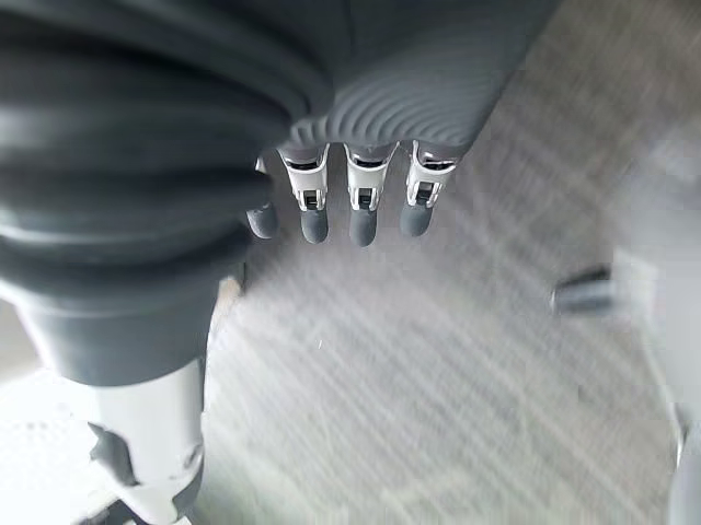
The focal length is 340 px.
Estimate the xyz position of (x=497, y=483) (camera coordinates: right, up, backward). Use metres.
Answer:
(0.296, -0.366, -0.620)

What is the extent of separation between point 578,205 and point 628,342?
197 millimetres

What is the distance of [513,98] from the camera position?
45.1 cm

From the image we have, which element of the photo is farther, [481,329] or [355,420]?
[355,420]

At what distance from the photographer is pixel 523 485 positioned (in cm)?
59.5

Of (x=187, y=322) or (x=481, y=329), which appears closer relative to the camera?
(x=187, y=322)

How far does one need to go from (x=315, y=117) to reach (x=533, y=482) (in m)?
0.717

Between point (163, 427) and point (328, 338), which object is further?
point (328, 338)

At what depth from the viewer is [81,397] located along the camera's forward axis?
5.6 cm

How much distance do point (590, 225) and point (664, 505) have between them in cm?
42.0

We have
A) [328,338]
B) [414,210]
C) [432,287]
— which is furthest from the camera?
[328,338]

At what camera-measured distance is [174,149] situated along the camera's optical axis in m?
0.049

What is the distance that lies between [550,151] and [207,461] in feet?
4.485

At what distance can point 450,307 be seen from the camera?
57.9 cm

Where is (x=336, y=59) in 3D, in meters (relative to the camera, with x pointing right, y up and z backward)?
(0.001, 0.040, -0.062)

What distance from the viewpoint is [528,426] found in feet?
1.848

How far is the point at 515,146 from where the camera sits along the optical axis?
465 mm

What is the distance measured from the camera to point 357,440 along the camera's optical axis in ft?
2.590

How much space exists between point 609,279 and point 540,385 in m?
0.190

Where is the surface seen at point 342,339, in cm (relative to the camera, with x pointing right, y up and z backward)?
(1.9, -12.7, -73.5)

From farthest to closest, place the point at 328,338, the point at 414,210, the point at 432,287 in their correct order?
the point at 328,338
the point at 432,287
the point at 414,210

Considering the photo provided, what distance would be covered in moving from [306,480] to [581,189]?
922mm

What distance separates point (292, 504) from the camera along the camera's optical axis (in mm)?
1016
